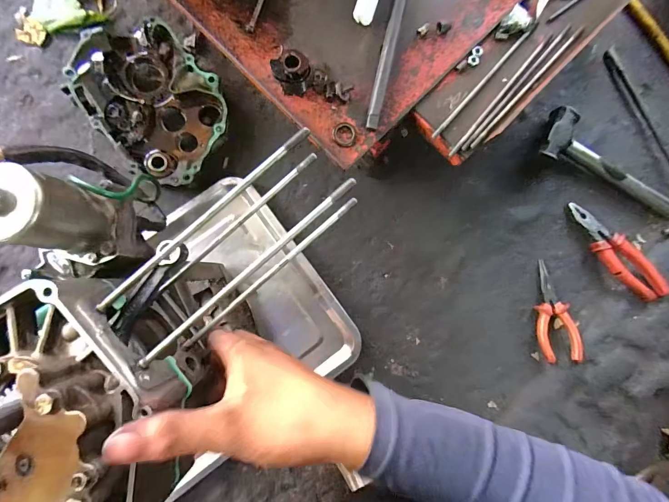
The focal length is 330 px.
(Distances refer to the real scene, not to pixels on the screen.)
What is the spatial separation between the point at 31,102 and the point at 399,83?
57.3cm

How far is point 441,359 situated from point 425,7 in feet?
1.582

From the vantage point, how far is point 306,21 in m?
0.380

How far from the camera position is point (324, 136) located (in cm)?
37.4

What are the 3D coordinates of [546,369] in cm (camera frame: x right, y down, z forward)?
(32.7, 18.4, 50.5)

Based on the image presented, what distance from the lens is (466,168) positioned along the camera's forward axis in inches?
21.39

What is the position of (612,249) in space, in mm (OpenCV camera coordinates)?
(441, -2, 518)

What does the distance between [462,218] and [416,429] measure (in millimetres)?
422

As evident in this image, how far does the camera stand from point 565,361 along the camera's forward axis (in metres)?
0.505

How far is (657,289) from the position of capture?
50.6 centimetres

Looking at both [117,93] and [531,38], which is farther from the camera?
[117,93]

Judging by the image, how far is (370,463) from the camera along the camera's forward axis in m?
0.190

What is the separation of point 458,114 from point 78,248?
0.404 metres

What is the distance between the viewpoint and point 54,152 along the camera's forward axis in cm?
25.7

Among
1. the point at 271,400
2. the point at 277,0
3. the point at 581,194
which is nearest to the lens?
the point at 271,400

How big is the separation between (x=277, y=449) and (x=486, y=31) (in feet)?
1.573

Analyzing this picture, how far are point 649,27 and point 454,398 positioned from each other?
0.720m

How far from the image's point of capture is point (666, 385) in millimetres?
509

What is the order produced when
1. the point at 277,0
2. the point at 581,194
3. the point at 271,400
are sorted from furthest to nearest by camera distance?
1. the point at 581,194
2. the point at 277,0
3. the point at 271,400

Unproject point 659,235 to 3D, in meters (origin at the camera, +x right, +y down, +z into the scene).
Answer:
(0.542, -0.026, 0.546)

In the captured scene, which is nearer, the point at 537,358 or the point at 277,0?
the point at 277,0

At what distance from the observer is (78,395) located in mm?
180
